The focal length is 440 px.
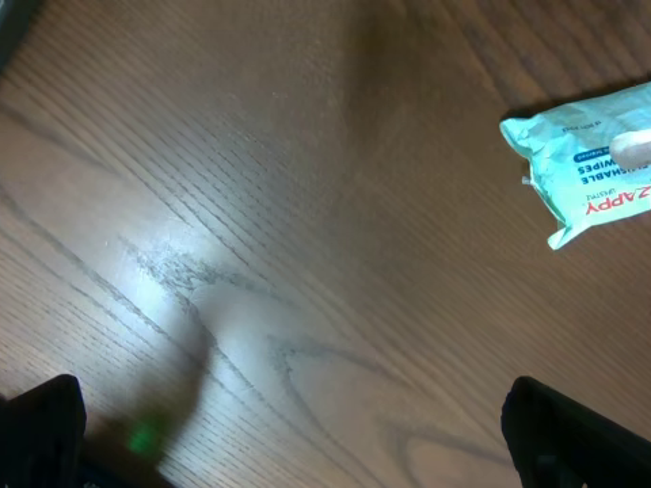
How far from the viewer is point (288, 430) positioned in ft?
1.084

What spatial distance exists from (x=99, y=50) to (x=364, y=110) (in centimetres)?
16.3

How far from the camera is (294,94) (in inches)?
10.47

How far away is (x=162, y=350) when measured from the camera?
1.008 ft

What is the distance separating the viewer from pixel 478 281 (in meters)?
0.306

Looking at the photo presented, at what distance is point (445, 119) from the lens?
0.275 meters

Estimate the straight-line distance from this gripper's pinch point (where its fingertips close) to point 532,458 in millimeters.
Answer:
49

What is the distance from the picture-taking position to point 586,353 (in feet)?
1.066

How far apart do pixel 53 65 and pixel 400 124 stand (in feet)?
0.702

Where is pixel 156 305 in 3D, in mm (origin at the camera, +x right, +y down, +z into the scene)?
(-117, 43, 298)

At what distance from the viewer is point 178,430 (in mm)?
326

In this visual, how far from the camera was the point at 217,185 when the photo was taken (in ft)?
0.911

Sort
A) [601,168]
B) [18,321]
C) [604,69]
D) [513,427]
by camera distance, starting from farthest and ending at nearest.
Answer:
[18,321] > [604,69] > [601,168] > [513,427]

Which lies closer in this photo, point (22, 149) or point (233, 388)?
point (22, 149)

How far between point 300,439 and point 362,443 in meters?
0.048

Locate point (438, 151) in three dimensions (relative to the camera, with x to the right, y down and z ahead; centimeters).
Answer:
(7.0, -5.8, 28.0)

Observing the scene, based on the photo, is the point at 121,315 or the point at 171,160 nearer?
the point at 171,160

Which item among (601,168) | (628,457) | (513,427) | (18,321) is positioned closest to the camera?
(628,457)

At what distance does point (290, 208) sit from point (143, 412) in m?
0.193

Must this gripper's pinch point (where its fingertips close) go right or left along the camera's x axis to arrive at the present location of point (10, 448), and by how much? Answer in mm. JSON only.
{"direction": "left", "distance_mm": 44}

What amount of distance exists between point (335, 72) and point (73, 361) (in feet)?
0.886

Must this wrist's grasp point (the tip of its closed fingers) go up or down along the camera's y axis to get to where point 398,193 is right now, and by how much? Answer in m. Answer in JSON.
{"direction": "up", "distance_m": 0.066}

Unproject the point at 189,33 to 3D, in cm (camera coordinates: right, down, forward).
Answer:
(-8.0, -12.4, 25.3)

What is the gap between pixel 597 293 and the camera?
0.313 metres

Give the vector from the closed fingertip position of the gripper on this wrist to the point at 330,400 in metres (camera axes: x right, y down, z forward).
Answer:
(0.011, 0.082, 0.230)

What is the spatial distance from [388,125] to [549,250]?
0.450 feet

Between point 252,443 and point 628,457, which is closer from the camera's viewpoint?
point 628,457
